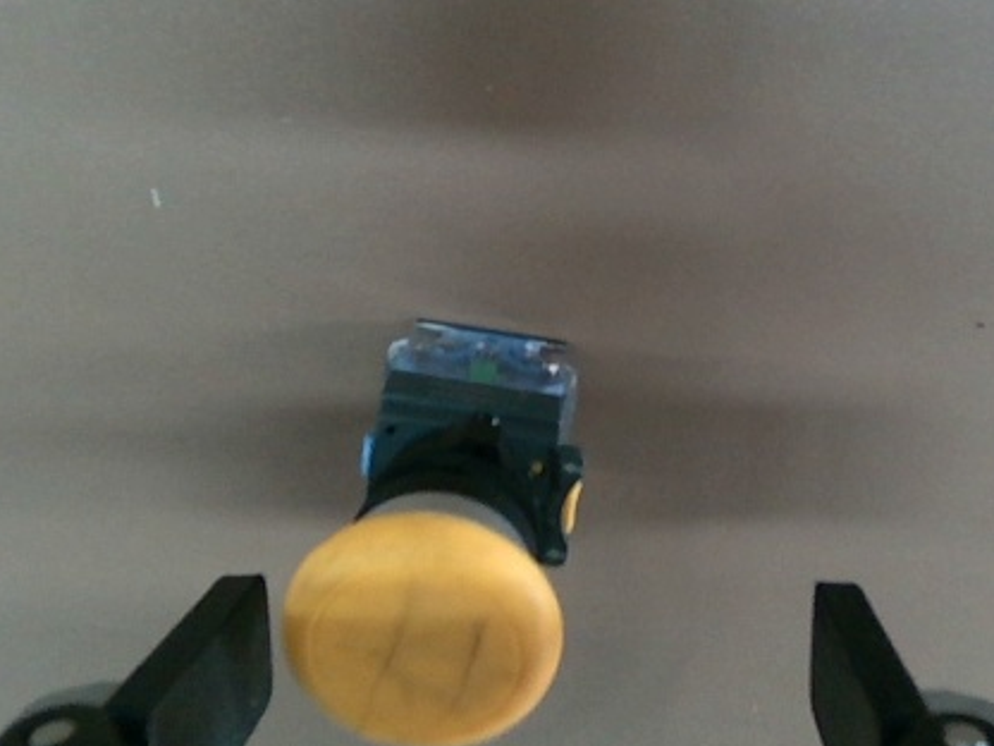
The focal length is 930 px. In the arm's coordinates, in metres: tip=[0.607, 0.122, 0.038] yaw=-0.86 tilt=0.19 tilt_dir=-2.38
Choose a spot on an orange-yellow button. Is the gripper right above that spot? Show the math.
Orange-yellow button: pixel (421, 632)
Going straight down, the gripper lands at: (557, 482)
Gap right in the image ≈ -0.015 m
Gap up in the image ≈ 0.024 m, ignoring height (the point only appears below the landing spot because of the viewpoint)
Image right, in the arm's axes = (cos(yaw), sin(yaw)) = (cos(-0.86), sin(-0.86)) = (0.652, -0.758)
Image up, in the arm's axes = (-sin(yaw), cos(yaw)) = (0.758, 0.652)
Move = gap right × image right + gap up × image up = -0.015 × (0.652, -0.758) + 0.024 × (0.758, 0.652) = (0.008, 0.027) m
New position = tip + move = (0.607, 0.122) + (0.008, 0.027) = (0.615, 0.149) m
Length of the move = √(0.008² + 0.027²) = 0.028 m
Lined up (within 0.02 m)? 0.028 ≥ 0.02, so no
